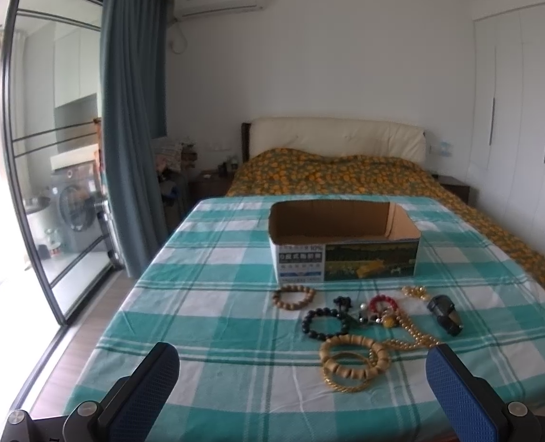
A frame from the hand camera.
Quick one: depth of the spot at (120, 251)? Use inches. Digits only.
76.6
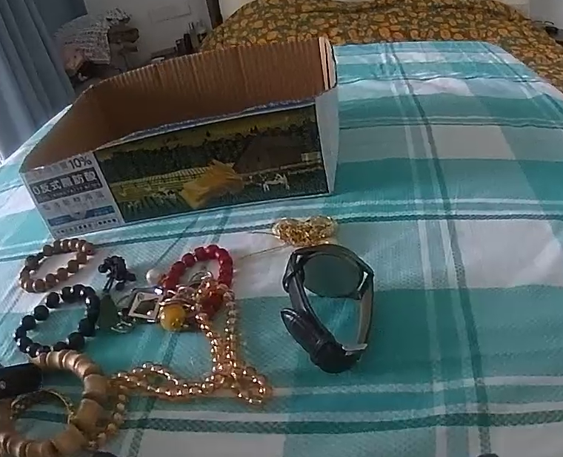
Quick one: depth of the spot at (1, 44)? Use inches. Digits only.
61.2
